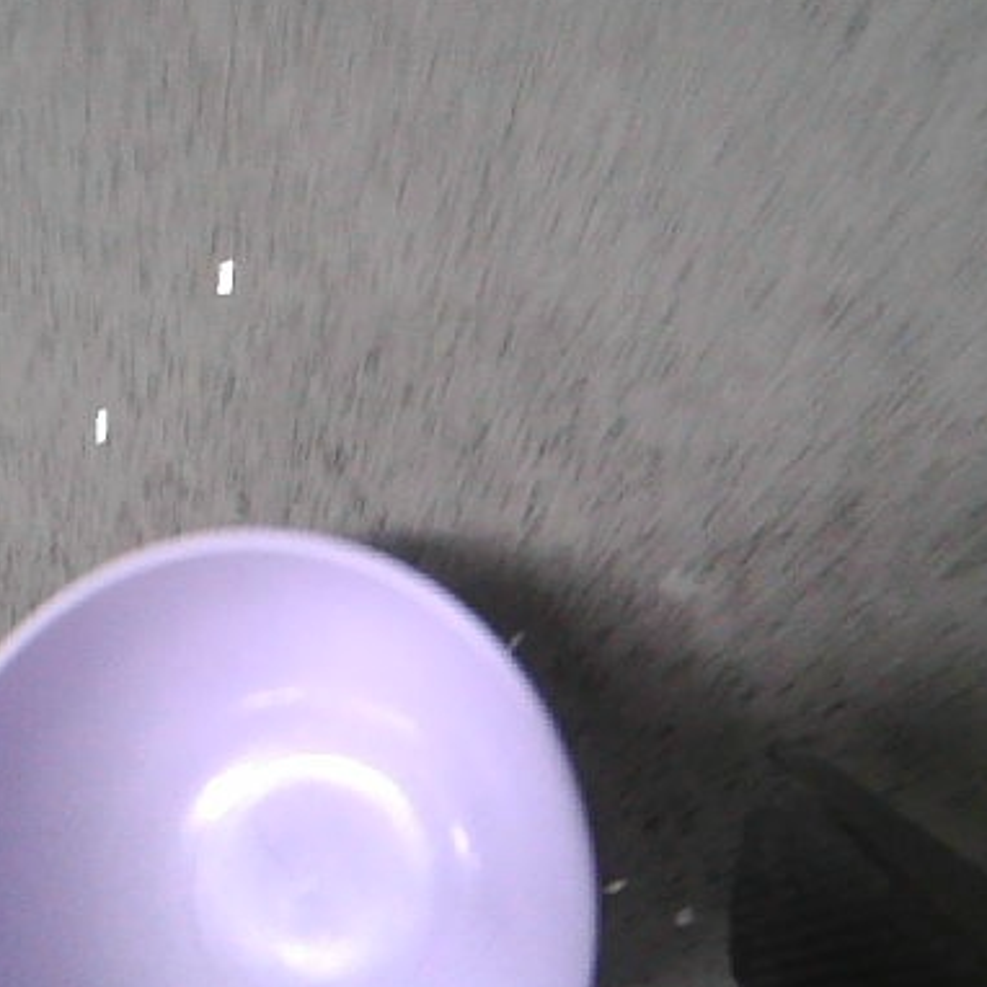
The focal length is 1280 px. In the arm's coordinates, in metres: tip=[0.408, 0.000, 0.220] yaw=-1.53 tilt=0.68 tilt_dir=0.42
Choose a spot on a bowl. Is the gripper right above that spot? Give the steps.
Bowl: at (275, 926)
Going straight down, the gripper lands at: (516, 858)
Error right in the image ≈ -0.056 m
Error up in the image ≈ -0.014 m
Image right, in the arm's axes = (cos(yaw), sin(yaw)) = (cos(-1.53), sin(-1.53)) = (0.041, -0.999)
Image up, in the arm's axes = (-sin(yaw), cos(yaw)) = (0.999, 0.041)
Move = error right × image right + error up × image up = -0.056 × (0.041, -0.999) + (-0.014) × (0.999, 0.041) = (-0.016, 0.055) m
Goal = tip + move = (0.408, 0.000) + (-0.016, 0.055) = (0.392, 0.055) m
Distance to move = √((-0.016)² + 0.055²) = 0.057 m
Lined up (within 0.02 m)? 0.057 ≥ 0.02, so no
